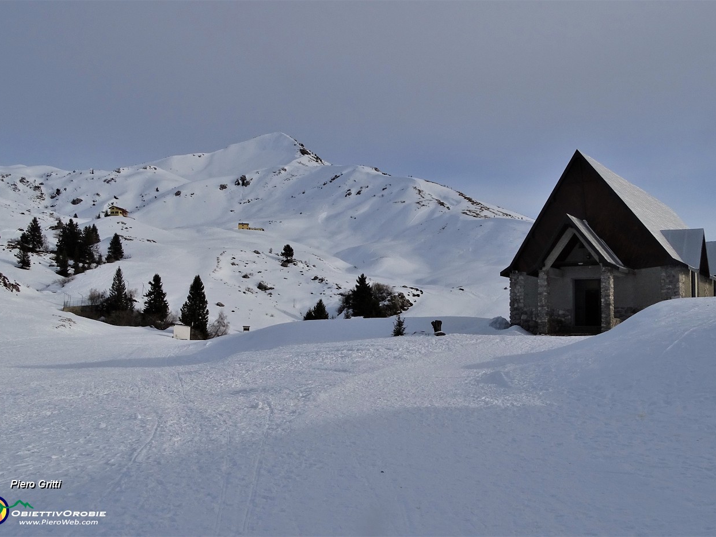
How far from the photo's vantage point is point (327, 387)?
1087 cm

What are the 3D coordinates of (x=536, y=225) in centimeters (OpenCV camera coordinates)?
(822, -196, 2257)

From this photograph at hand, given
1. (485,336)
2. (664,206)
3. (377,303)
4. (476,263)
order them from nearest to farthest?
1. (485,336)
2. (664,206)
3. (377,303)
4. (476,263)

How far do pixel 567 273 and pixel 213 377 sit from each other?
15222 mm

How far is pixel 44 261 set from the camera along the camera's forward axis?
56.4 m

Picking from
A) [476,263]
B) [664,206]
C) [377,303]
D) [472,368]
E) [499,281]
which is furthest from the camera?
[476,263]

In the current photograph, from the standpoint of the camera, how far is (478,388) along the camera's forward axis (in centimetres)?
974

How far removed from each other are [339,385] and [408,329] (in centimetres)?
1131

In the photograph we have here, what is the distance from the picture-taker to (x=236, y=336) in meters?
24.5

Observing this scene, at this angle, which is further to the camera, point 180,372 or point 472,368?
point 180,372

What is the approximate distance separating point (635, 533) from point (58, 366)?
17.4 metres

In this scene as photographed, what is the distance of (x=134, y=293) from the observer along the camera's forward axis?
157 ft

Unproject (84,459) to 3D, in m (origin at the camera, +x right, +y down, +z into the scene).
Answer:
(-3.47, 2.42, 6.31)

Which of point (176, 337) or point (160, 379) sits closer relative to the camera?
point (160, 379)

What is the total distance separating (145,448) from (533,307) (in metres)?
18.2

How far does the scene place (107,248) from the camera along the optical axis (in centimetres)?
6601

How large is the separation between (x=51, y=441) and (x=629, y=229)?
20.6m

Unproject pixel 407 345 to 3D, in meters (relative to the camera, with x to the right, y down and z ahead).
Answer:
(1.68, 2.62, 16.77)

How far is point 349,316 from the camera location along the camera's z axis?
1748 inches

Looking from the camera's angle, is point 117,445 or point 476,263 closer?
point 117,445

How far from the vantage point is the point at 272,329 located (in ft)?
79.4

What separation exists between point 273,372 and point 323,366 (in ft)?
4.69

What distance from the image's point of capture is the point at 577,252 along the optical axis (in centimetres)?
2086
